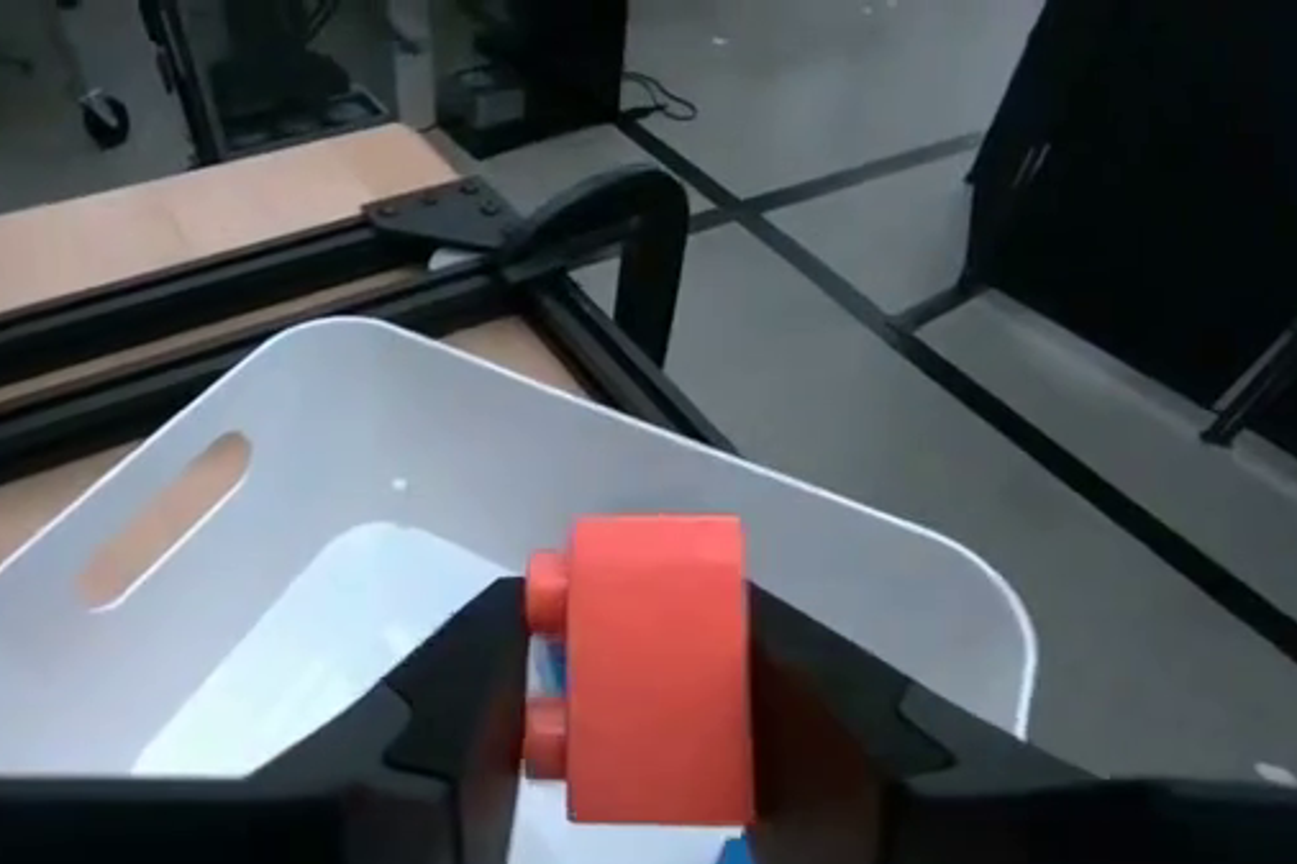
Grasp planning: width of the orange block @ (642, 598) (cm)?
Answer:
1.9 cm
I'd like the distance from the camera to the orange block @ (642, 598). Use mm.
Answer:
90 mm
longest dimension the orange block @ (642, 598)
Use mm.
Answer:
33 mm
